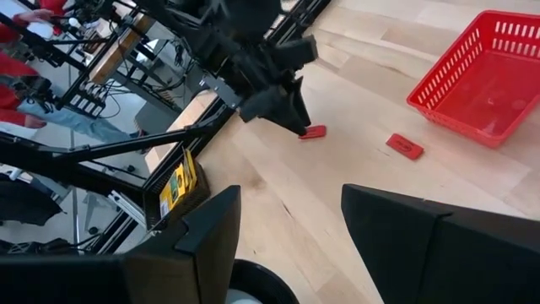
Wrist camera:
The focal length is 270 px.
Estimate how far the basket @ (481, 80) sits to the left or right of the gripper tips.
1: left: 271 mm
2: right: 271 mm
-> 2
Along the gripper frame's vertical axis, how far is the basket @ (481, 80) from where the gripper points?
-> Up: 16 mm
